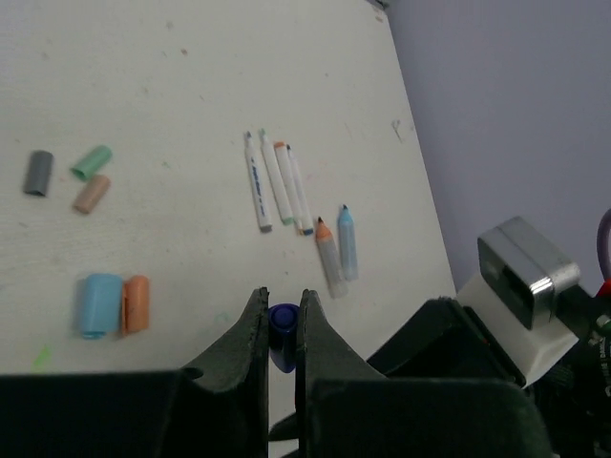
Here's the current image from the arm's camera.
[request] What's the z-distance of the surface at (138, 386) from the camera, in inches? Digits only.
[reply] 1.3
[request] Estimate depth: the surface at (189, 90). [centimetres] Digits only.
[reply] 36.4
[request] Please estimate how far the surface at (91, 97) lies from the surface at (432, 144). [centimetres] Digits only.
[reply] 67.5
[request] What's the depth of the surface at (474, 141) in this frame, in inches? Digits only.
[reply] 29.4
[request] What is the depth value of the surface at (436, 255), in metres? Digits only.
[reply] 0.735
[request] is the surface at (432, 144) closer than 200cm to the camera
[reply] Yes
